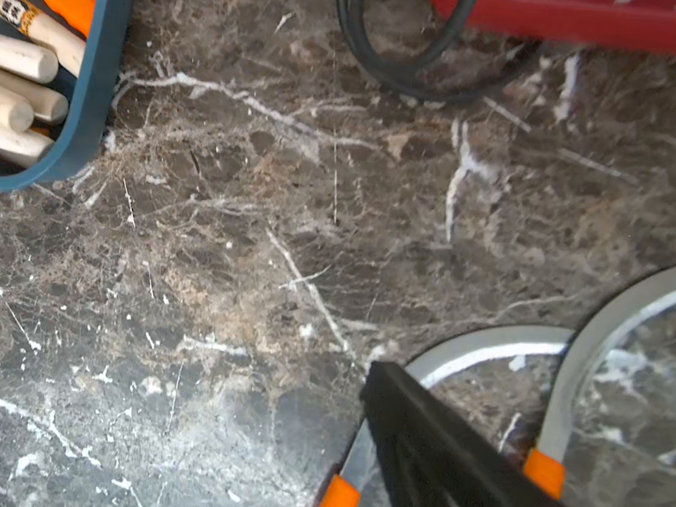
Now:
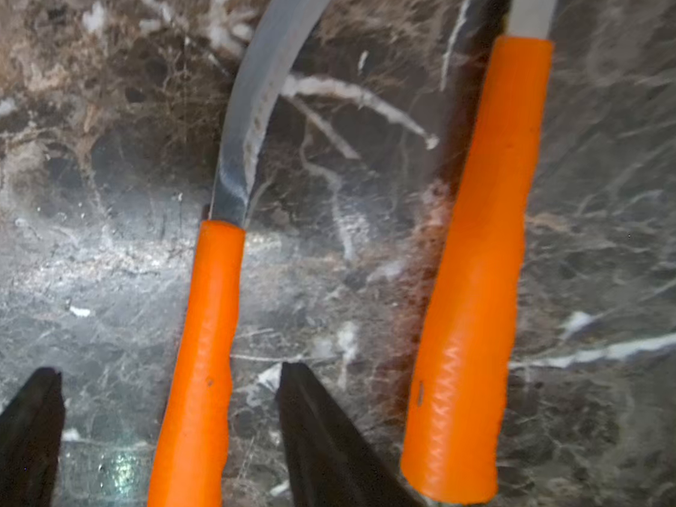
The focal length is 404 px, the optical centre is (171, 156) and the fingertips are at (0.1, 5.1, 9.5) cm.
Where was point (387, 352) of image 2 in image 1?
out of view
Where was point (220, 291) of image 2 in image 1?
out of view
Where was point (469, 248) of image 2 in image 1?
out of view
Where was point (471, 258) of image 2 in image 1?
out of view
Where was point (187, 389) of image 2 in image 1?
out of view
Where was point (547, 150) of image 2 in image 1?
out of view
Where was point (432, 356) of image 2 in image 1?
out of view
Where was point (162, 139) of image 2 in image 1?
[322, 411]
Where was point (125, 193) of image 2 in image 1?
[290, 432]
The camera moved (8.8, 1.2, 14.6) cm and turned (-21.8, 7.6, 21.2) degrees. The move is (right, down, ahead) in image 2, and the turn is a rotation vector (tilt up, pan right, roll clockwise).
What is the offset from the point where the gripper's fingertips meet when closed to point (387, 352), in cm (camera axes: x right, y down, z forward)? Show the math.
Match in image 1: out of view, so can't triangulate
Depth by eye ≈ 15.2 cm
Right of the camera ≈ 8.1 cm
Down from the camera ≈ 6.9 cm
From the fingertips = (right, down, depth) − fingertips = (8.1, 6.9, 15.2) − (0.1, 5.1, 9.5) = (8.0, 1.8, 5.7) cm
If I closed now, would that point be between the fingertips? no
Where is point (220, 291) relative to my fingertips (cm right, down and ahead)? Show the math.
Match in image 1: out of view, so can't triangulate
Depth by eye ≈ 14.0 cm
Right of the camera ≈ 1.7 cm
Down from the camera ≈ 4.4 cm
From the fingertips = (right, down, depth) − fingertips = (1.7, 4.4, 14.0) − (0.1, 5.1, 9.5) = (1.6, -0.7, 4.5) cm
If I closed now, would that point be between the fingertips? no
